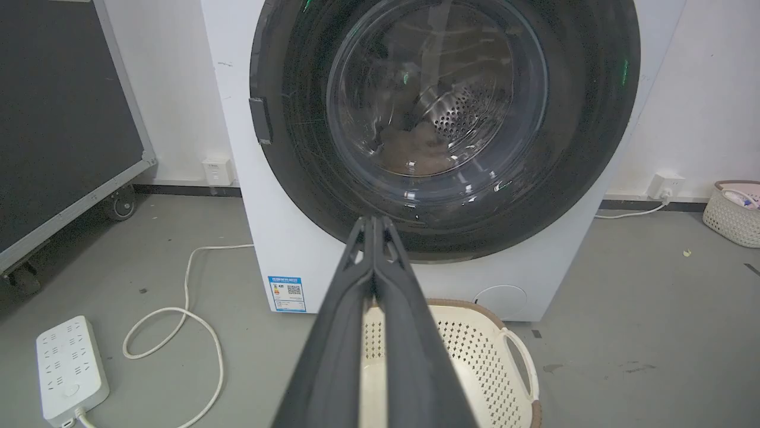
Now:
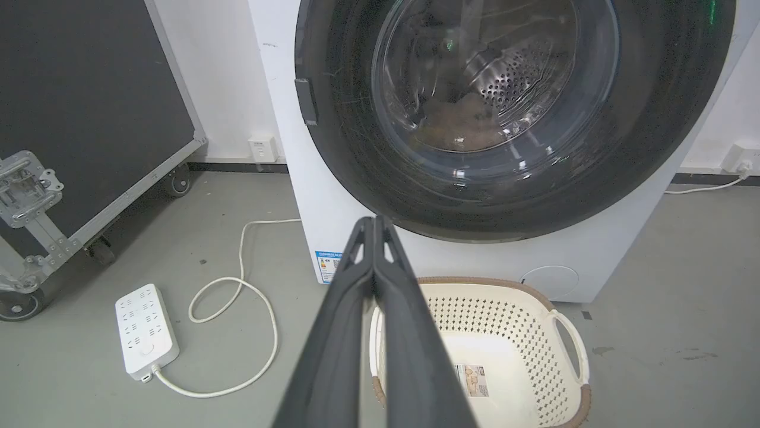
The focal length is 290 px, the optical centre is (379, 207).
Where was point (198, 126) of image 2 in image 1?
[148, 146]
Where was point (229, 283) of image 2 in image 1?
[172, 314]
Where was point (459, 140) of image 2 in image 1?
[411, 164]
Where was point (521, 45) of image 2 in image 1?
[469, 81]
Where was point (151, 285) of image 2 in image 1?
[81, 317]
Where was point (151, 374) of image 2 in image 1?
[73, 420]
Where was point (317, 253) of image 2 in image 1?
[270, 278]
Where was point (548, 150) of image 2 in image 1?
[492, 174]
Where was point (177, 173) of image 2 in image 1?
[120, 195]
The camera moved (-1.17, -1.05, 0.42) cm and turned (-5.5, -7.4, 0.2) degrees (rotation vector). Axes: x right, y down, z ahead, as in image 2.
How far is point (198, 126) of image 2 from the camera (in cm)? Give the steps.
Match in image 1: (148, 146)
Lens distortion: small
With the camera's turn undone = (148, 146) rotated by (5.5, 7.4, -0.2) degrees = (199, 124)
Disparity in y = 124 - 126 = -2 px, too small to triangulate
Depth ≈ 110.4 cm
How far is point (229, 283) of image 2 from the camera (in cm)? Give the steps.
Match in image 1: (172, 314)
Lens distortion: small
With the camera's turn undone = (172, 314) rotated by (5.5, 7.4, -0.2) degrees = (229, 277)
Disparity in y = 277 - 283 = -6 px, too small to triangulate
Depth ≈ 74.7 cm
